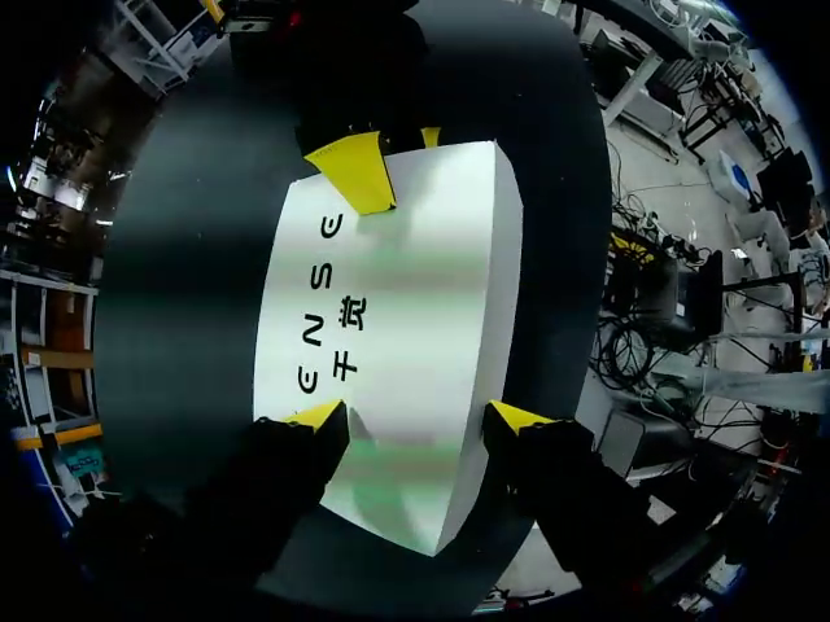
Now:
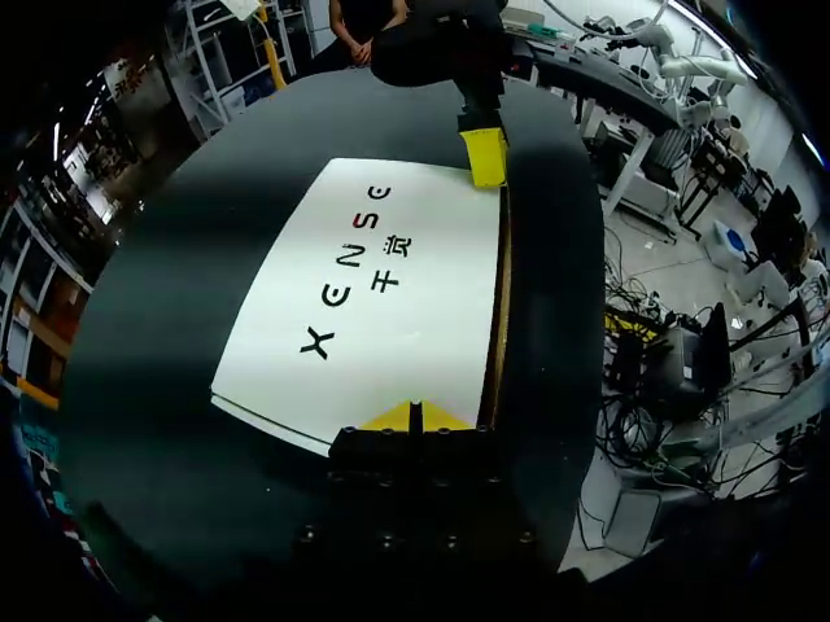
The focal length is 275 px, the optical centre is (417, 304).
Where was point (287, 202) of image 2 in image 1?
[256, 226]
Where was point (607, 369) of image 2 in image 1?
[603, 290]
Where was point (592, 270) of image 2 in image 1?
[589, 291]
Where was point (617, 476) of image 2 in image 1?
[609, 395]
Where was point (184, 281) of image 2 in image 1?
[183, 331]
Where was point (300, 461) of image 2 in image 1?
hidden
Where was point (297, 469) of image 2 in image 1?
hidden
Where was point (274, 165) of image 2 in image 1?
[230, 166]
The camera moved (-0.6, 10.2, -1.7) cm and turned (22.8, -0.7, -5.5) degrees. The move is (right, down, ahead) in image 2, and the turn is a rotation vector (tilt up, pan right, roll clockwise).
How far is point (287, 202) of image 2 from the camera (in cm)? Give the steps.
Same point in image 1: (256, 226)
Lens distortion: too large to triangulate
Estimated depth ≈ 23.1 cm
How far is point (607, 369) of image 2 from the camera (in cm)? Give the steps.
Same point in image 1: (603, 290)
Lens distortion: too large to triangulate
Estimated depth ≈ 77.0 cm
